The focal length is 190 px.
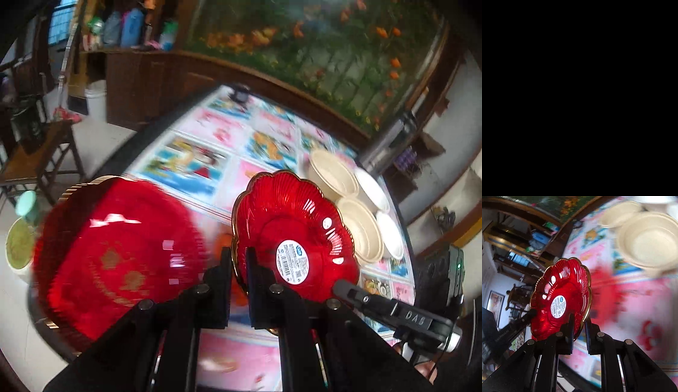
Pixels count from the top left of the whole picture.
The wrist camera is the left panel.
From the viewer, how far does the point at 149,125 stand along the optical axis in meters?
0.328

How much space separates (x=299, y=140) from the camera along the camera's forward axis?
48.9cm

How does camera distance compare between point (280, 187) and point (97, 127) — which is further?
point (97, 127)

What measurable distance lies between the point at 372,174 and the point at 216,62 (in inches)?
45.08

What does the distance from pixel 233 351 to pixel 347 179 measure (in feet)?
1.390

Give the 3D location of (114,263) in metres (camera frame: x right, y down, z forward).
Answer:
(-0.139, 0.066, 0.166)

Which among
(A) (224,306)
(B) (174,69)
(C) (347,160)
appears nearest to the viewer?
(A) (224,306)

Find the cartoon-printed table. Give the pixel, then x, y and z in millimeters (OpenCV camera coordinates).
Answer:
(211, 151), at (-51, -98, 334)

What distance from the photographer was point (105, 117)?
1.237 m

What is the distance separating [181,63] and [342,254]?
1.445 metres

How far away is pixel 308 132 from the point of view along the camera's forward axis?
558 mm

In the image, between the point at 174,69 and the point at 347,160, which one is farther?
the point at 174,69

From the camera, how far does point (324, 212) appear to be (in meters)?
0.196

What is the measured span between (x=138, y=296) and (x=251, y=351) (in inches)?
5.35

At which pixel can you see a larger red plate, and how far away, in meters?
(114, 259), 0.169 meters

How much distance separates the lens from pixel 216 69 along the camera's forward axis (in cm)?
102.5

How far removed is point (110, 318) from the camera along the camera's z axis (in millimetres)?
129

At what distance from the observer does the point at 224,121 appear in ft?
1.369

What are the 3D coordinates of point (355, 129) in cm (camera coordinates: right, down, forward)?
(88.8, -57.1, 112.2)
